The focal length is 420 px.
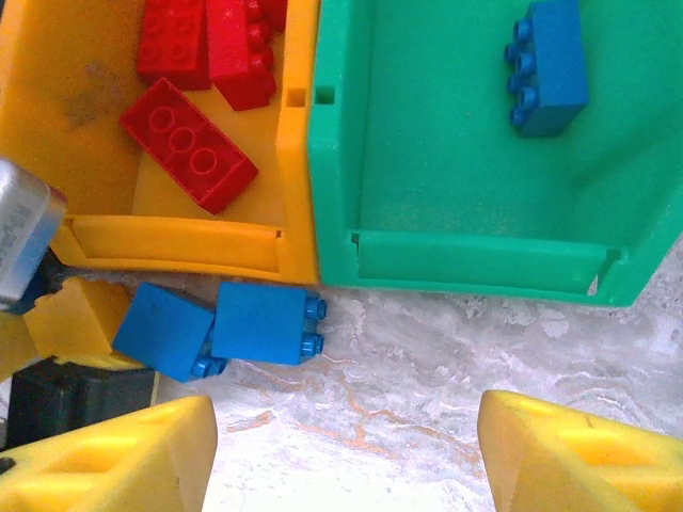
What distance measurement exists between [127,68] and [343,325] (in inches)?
6.60

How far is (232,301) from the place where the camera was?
17.8 cm

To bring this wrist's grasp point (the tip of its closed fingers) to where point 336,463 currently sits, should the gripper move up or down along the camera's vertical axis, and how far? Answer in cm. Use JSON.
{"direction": "down", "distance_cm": 6.0}

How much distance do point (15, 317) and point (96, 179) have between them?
74 millimetres

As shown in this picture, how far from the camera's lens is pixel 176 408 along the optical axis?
83 millimetres

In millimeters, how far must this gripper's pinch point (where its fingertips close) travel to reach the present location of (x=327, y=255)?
73

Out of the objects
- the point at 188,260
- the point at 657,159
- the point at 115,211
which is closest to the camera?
the point at 657,159

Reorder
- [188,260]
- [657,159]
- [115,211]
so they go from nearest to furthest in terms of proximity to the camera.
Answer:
[657,159] → [188,260] → [115,211]

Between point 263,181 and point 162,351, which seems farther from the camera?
point 263,181

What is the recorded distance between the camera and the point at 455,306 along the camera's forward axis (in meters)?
0.195

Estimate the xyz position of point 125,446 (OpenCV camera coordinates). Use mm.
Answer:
(-37, 32, 70)

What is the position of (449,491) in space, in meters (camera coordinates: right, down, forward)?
(0.047, 0.104, 0.183)

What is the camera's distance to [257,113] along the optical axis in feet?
0.712

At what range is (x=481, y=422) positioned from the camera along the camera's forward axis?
0.304 ft

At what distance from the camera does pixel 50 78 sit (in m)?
0.167

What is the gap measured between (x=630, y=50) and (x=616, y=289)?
0.088 meters

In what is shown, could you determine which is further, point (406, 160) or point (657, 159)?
point (406, 160)

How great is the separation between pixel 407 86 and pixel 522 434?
0.180 meters

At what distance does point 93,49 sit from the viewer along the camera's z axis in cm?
18.7

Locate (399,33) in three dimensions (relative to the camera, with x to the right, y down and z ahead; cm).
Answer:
(2.9, -11.5, 21.4)

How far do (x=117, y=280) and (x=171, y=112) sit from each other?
0.301 ft

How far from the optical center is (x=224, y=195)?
0.650 feet

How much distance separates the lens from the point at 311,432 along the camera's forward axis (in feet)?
0.641

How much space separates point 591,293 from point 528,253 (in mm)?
37

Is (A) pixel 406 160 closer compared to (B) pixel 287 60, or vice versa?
(B) pixel 287 60

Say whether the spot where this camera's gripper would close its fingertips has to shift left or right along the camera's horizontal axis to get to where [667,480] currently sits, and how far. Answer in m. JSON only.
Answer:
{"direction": "right", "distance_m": 0.044}

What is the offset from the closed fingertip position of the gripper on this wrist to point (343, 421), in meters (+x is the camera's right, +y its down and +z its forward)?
(-0.001, 0.042, 0.101)
